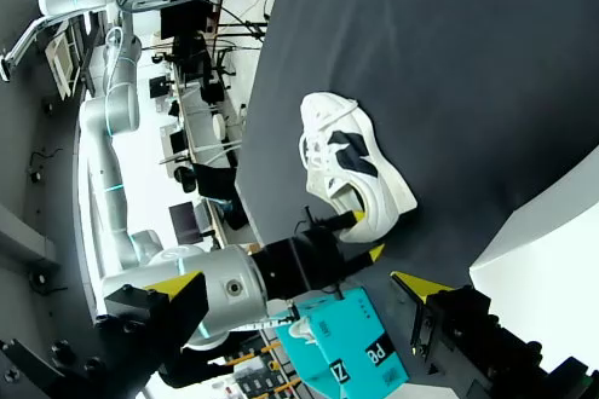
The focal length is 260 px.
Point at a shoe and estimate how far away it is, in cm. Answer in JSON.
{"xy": [352, 177], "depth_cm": 36.0}
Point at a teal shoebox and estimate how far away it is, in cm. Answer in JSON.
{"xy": [352, 364], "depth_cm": 43.2}
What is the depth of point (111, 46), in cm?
62.6
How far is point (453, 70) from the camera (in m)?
0.252
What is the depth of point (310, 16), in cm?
45.1
